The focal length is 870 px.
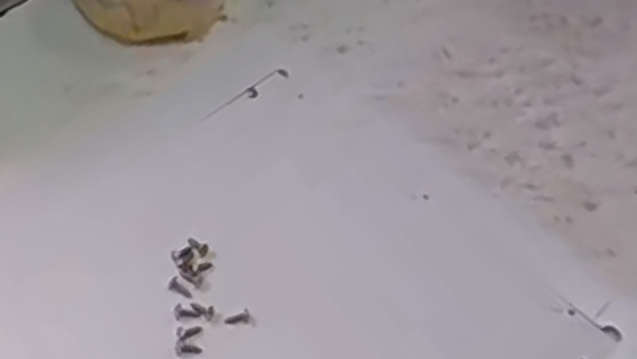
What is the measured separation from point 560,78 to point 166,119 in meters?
0.219

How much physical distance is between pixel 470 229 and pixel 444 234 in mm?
12

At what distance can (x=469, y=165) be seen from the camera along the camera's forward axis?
463 millimetres

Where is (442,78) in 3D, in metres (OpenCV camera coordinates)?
(0.065, -0.055, 0.500)

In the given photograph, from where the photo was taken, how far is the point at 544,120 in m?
0.492

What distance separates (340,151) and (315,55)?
0.252ft

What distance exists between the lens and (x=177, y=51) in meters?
0.473

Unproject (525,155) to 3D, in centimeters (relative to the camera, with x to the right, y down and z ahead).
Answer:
(10.3, -1.2, 47.7)

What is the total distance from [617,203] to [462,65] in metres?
0.110

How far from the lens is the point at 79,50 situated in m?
0.462

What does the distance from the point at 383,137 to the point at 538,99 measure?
10.0cm

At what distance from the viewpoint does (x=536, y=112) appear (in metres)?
0.493

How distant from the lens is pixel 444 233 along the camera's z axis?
0.427 meters

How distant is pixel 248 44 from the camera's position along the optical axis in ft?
1.606

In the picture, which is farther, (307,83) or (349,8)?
(349,8)

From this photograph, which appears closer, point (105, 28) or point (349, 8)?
point (105, 28)

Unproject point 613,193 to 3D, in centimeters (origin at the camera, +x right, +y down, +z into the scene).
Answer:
(14.3, 0.8, 47.0)

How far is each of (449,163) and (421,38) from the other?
0.094m

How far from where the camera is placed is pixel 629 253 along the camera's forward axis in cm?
45.2

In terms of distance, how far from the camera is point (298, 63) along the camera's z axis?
0.476 meters

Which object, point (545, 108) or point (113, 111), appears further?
point (545, 108)
